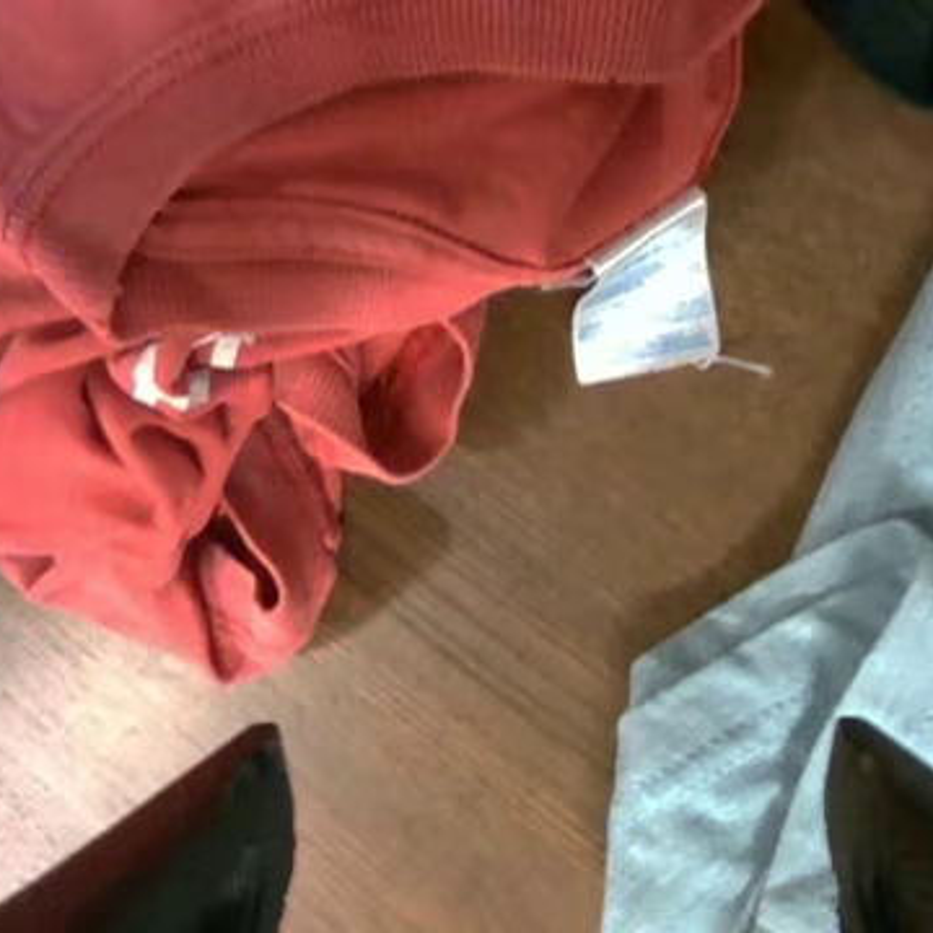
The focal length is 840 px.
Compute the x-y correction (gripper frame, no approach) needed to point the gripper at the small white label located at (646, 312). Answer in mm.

18 mm to the right, 23 mm up.

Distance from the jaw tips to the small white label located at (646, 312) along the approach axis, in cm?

Approximately 10.7 cm.

